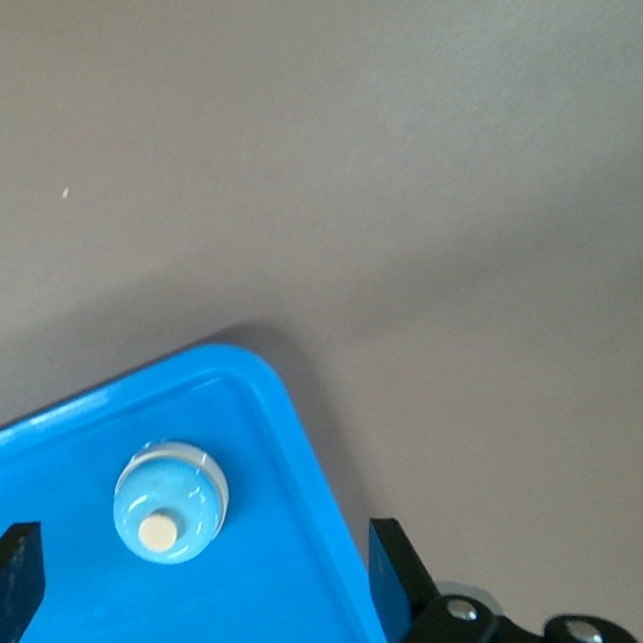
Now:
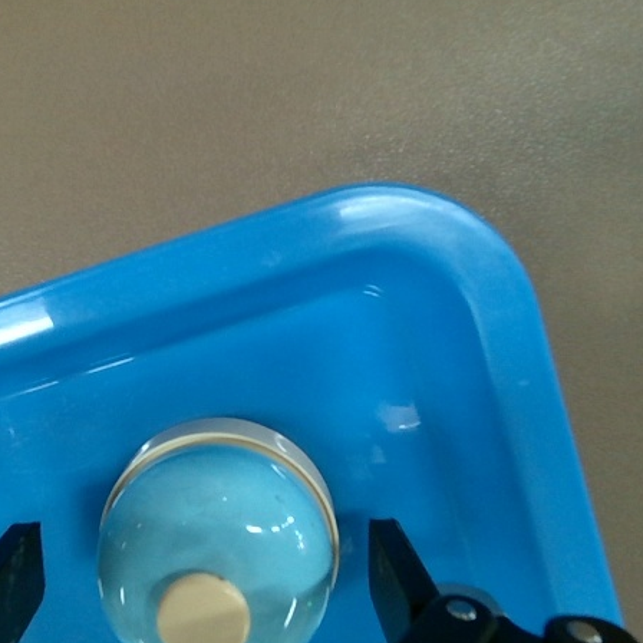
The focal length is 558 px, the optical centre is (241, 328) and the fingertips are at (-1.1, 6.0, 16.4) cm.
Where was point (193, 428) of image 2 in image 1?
[153, 448]
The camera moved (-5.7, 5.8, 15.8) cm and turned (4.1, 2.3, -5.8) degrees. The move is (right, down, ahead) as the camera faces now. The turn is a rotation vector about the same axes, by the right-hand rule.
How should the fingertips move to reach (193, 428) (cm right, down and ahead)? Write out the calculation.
Match in image 1: (153, 448)
Lens distortion: small
Corrected for the turn = (153, 448) rotated by (-4.1, -2.3, 5.8) degrees = (114, 481)
Disparity in x = 114 - 193 = -79 px
Pixels from centre = 114 - 241 = -127 px
Depth = (focal length × move right - pixels from centre × move ahead) / disparity = (558 × (-5.7) - (-127) × 15.8) / (-79) = (-3180.6 - (-2006.6)) / (-79) = -1174 / (-79) = 14.9 cm
Right of the camera = (x - centre x) × depth / focal length = (193 - 241) × 14.9 / 558 = -1.3 cm
Down from the camera = (y - centre y) × depth / focal length = (428 - 328) × 14.9 / 558 = 2.7 cm
Offset = (right, down, depth) - fingertips = (-1.3, 2.7, 14.9) - (-1.1, 6.0, 16.4) = (-0.2, -3.3, -1.5) cm
Between the fingers? no
